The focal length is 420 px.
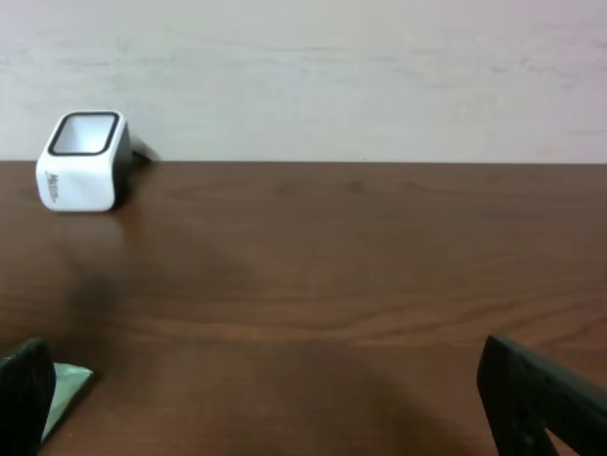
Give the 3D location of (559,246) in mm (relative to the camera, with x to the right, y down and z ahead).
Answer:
(260, 19, 455)

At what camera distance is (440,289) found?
15.20 inches

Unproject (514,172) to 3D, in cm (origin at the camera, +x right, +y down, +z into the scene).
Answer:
(29.0, -7.6, 61.0)

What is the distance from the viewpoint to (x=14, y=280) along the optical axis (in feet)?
1.186

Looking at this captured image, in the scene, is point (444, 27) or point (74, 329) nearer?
point (74, 329)

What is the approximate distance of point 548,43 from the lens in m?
0.559

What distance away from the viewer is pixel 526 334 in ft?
1.124

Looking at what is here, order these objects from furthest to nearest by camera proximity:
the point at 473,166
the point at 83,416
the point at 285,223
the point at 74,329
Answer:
1. the point at 473,166
2. the point at 285,223
3. the point at 74,329
4. the point at 83,416

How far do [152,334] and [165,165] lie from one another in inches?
13.36

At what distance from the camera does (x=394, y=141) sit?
24.17 inches

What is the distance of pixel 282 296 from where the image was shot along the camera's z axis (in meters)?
0.365

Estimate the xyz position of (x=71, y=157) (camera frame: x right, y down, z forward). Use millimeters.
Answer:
(-259, -79, 444)

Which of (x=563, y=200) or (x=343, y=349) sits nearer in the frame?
(x=343, y=349)

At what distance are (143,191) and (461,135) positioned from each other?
17.58 inches

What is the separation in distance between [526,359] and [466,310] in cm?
29.9

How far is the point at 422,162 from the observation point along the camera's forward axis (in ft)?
2.078

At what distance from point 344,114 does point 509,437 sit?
0.538 metres

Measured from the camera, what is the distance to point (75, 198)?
1.492 feet

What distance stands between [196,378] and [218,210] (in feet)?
0.786

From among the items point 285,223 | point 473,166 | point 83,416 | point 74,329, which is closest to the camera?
point 83,416

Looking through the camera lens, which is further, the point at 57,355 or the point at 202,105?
the point at 202,105

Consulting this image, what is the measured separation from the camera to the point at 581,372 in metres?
0.313

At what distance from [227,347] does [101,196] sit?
0.257 metres
